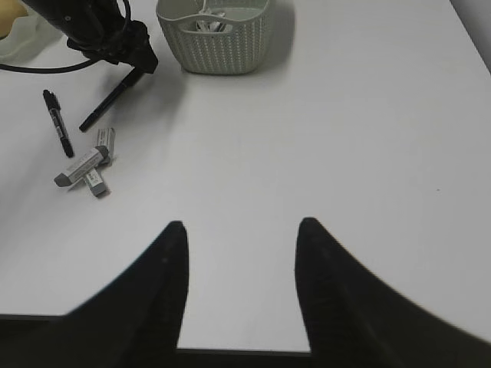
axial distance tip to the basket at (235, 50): 0.411 m
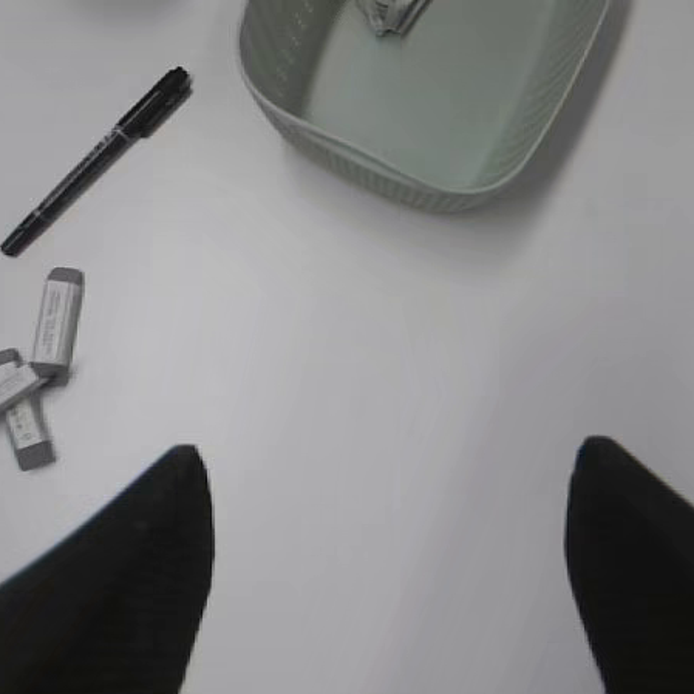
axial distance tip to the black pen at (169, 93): 0.341 m
